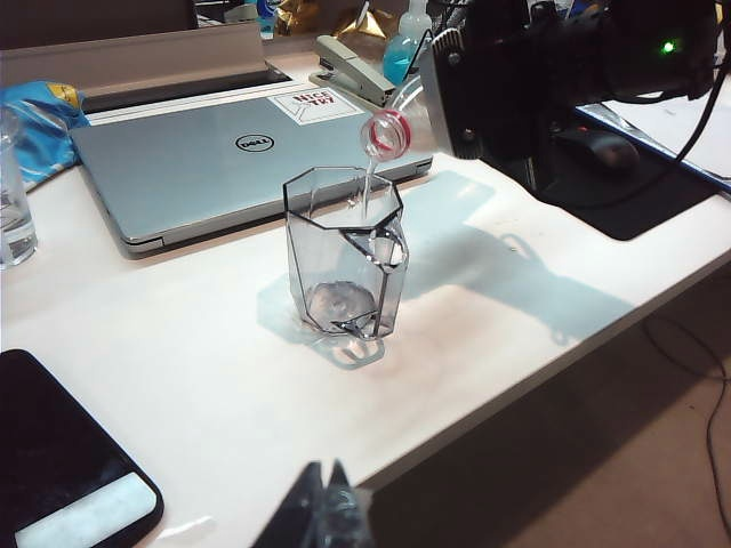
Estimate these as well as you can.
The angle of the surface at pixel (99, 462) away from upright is 88 deg.
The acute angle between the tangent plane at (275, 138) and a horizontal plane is 0 deg.
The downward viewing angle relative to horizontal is 40 deg.
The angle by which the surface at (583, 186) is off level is 0 deg.
